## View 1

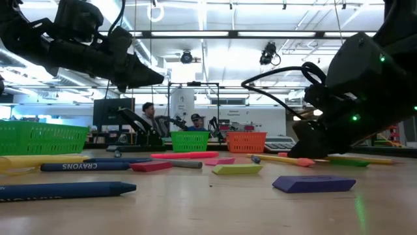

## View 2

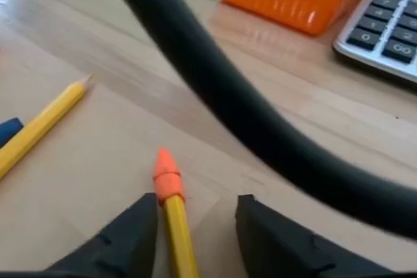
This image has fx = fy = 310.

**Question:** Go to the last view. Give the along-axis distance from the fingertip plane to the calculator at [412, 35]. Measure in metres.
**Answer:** approximately 0.113 meters

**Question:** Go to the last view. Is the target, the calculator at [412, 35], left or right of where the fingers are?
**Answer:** right

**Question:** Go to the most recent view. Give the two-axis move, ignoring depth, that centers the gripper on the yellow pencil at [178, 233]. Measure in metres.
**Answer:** left 0.008 meters, down 0.004 meters

